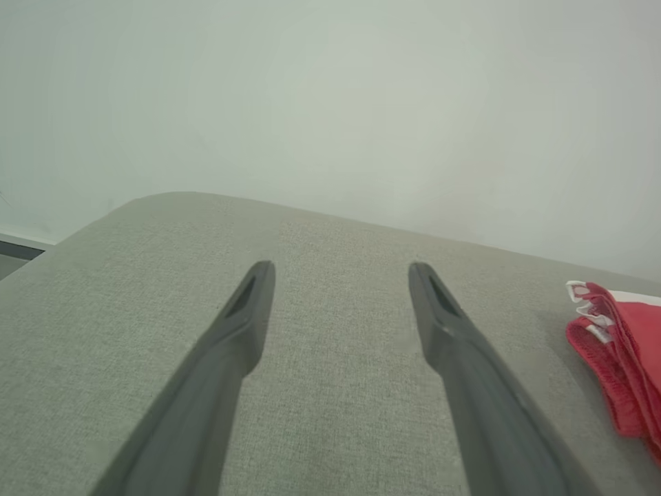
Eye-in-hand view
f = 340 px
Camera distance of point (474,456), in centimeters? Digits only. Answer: 6.5
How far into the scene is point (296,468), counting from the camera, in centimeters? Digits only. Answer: 18.1
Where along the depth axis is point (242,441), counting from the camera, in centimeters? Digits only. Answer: 18.7
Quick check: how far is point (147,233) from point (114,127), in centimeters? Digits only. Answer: 38.0
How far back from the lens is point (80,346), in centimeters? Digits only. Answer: 22.5
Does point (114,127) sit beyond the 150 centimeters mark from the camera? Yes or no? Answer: no
